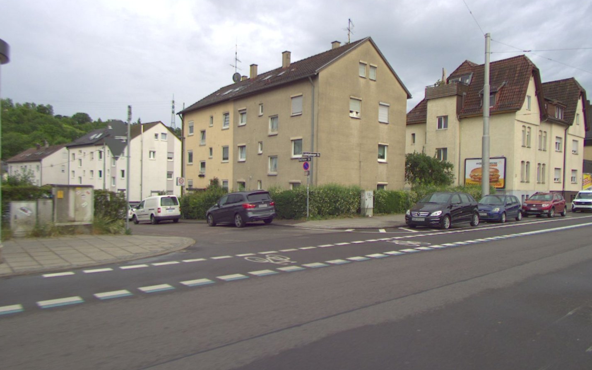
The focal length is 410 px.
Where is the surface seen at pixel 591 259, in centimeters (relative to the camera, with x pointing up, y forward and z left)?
(-164, 965, -671)

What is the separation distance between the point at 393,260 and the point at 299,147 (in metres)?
18.6

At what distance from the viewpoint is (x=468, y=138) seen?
40.6 m

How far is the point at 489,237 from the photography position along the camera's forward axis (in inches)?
552

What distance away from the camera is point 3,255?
27.9ft

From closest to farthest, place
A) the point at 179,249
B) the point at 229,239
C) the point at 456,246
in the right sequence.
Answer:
the point at 179,249 < the point at 456,246 < the point at 229,239

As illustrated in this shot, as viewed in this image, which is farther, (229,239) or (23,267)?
(229,239)

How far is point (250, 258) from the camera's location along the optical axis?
9274 mm

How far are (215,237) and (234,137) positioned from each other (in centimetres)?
1940

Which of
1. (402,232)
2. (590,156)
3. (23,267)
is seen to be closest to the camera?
(23,267)

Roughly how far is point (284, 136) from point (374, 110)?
6.41 m

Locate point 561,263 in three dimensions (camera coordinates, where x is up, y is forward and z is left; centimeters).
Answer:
(-164, 918, -575)

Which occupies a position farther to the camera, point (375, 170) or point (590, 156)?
point (590, 156)

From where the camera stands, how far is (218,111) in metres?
34.5

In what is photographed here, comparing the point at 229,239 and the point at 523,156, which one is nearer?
the point at 229,239

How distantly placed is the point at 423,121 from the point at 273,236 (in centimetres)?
3435

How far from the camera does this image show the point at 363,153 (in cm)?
2777

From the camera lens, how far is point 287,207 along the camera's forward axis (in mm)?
20770

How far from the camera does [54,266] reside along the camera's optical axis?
25.1 ft

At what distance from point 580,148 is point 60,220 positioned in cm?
5316

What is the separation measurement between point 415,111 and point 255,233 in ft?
114

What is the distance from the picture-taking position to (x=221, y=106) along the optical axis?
34126 millimetres

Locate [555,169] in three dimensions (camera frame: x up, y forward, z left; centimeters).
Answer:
(148, 4337, -2651)
